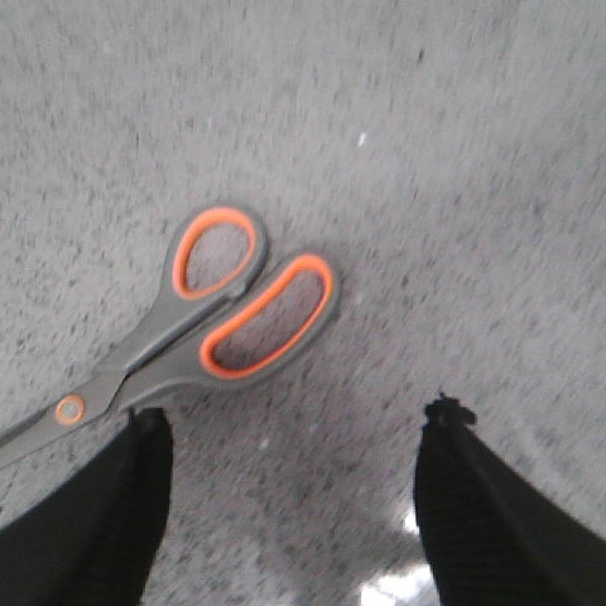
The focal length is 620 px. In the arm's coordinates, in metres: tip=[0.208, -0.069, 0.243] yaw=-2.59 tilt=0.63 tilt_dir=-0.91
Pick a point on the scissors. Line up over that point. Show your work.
Scissors: pixel (168, 352)
Spot straight below the gripper: (310, 452)
Error right in the picture ≈ -0.057 m
Error up in the picture ≈ 0.036 m
Picture right, in the arm's axes = (cos(yaw), sin(yaw)) = (cos(-2.59), sin(-2.59)) = (-0.852, -0.524)
Picture up, in the arm's axes = (-sin(yaw), cos(yaw)) = (0.524, -0.852)
Move = error right · picture right + error up · picture up = -0.057 · (-0.852, -0.524) + 0.036 · (0.524, -0.852) = (0.067, -0.001) m
Goal = tip + move = (0.208, -0.069) + (0.067, -0.001) = (0.275, -0.070) m
Distance to move = √(0.067² + (-0.001)²) = 0.067 m
Lined up before the move (within 0.02 m)? 0.067 ≥ 0.02, so no
